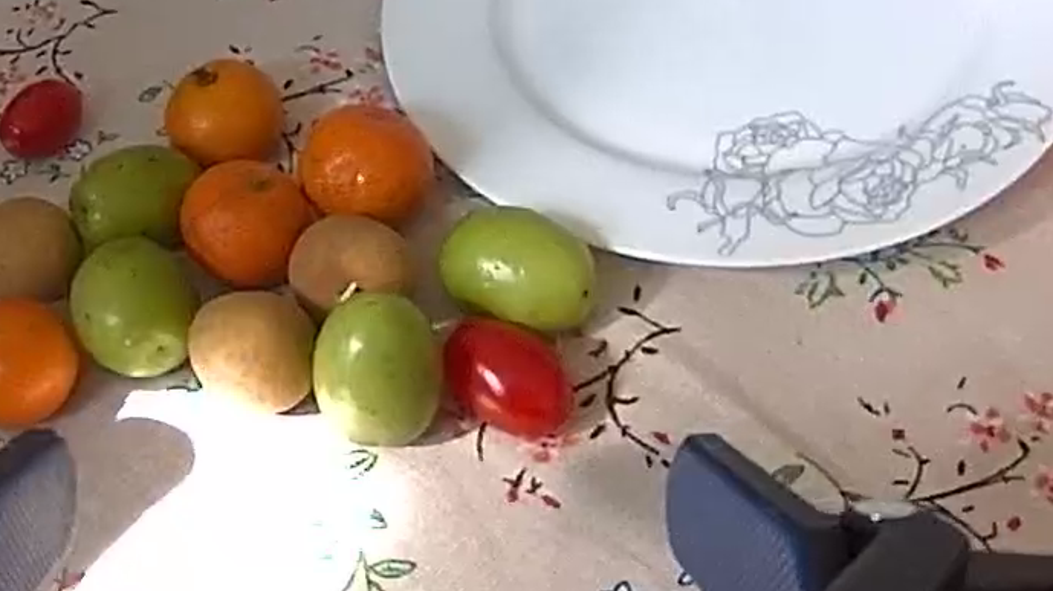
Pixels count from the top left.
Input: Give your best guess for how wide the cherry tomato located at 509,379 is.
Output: It's about 3.0cm across.
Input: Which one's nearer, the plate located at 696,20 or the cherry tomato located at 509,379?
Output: The nearer one is the cherry tomato.
